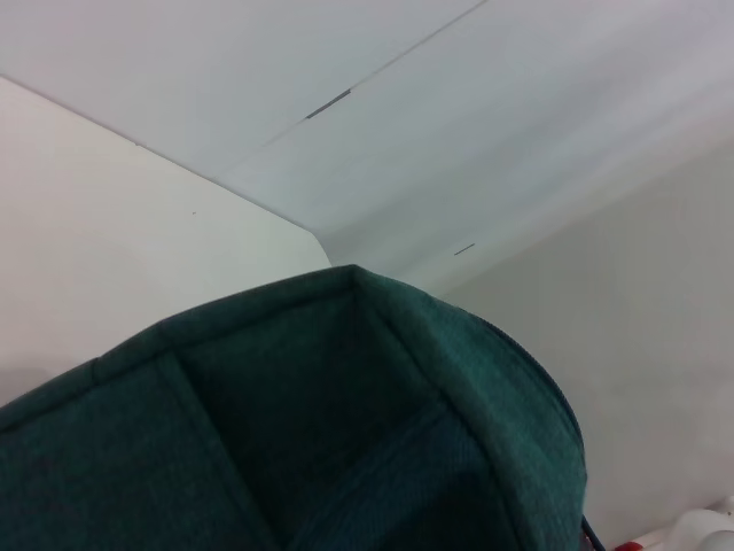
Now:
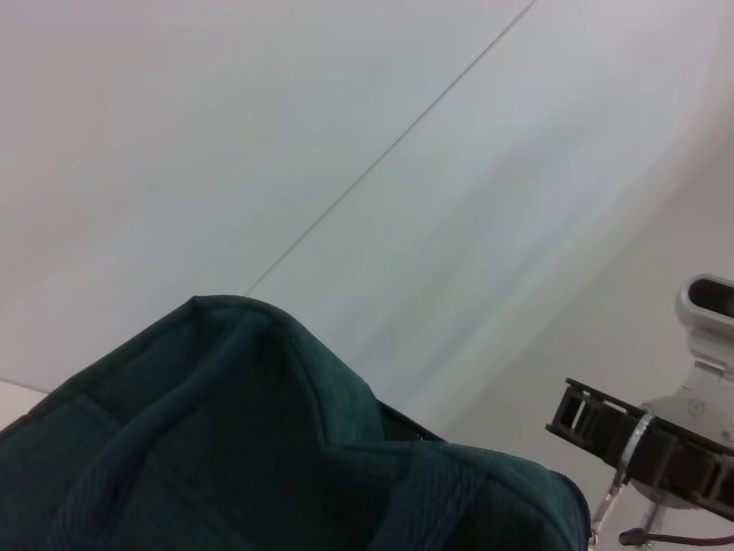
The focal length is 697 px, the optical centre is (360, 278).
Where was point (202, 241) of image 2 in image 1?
[325, 15]
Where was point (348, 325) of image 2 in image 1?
[452, 140]
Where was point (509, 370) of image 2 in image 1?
[596, 216]
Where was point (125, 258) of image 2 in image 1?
[237, 17]
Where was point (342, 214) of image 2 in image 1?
[488, 16]
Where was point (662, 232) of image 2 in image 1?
out of view
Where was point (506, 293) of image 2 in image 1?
[628, 140]
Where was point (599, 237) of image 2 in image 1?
out of view
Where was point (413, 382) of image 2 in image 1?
[496, 209]
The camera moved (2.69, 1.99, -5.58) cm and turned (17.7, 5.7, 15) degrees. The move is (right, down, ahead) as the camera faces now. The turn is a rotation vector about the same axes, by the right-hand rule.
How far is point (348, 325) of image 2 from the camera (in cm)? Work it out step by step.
Same point in image 1: (452, 140)
Lens distortion: small
Corrected for the turn = (452, 140) rotated by (-17.7, -5.7, -15) degrees = (371, 346)
Parallax in x = 371 - 348 = 23 px
Pixels from centre = 371 - 360 = 11 px
Depth = (focal length * move right - pixels from centre * move ahead) / parallax = (697 * 2.69 - 11 * (-5.58)) / 23 = (1874.93 - (-61.38)) / 23 = 1936.31 / 23 = 84.2 cm
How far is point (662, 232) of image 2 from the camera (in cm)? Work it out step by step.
Same point in image 1: out of view, so can't triangulate
Depth: about 170.3 cm
